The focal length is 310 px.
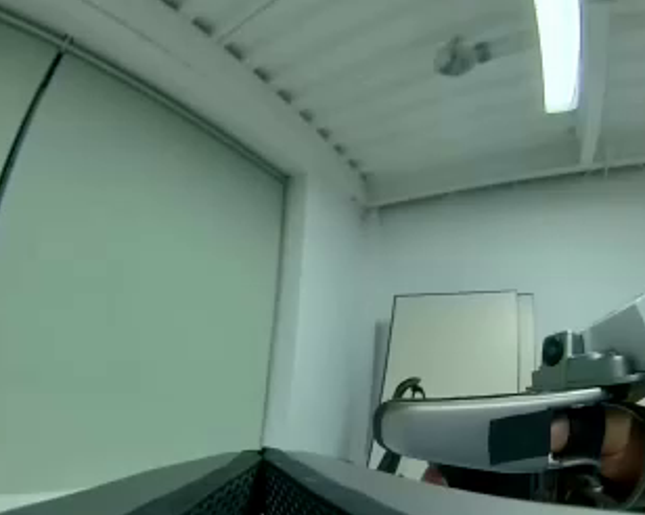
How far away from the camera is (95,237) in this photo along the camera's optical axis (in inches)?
49.87

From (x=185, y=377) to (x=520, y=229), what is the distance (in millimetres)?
2844

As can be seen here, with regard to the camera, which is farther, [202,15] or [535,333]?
[535,333]

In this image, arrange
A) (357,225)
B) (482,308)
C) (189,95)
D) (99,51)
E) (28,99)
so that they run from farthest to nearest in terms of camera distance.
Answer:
(357,225) → (482,308) → (189,95) → (99,51) → (28,99)

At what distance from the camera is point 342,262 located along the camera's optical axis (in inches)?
112.41

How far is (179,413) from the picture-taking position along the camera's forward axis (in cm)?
149.8

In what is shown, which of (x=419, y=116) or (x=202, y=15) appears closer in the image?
(x=202, y=15)

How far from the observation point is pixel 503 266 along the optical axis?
2.625m

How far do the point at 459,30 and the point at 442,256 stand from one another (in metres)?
1.827

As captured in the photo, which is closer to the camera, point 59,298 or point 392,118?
point 59,298

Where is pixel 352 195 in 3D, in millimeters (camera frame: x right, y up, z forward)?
(298, 595, 3106)

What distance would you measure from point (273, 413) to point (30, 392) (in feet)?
5.116

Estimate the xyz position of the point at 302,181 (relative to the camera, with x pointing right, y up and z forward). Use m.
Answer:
(-0.151, 0.624, 2.578)

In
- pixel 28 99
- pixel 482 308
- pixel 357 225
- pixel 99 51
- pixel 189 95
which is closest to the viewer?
pixel 28 99

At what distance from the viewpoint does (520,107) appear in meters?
2.145

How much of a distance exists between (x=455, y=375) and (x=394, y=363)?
18.09 inches

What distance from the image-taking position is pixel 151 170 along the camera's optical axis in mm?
1589

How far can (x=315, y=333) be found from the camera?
7.799 feet

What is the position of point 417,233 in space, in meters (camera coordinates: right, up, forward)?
(0.919, 0.236, 3.112)

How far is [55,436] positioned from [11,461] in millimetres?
227

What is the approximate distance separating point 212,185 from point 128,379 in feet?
4.282

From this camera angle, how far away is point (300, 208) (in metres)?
2.506

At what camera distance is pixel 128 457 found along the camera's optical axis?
1.197m
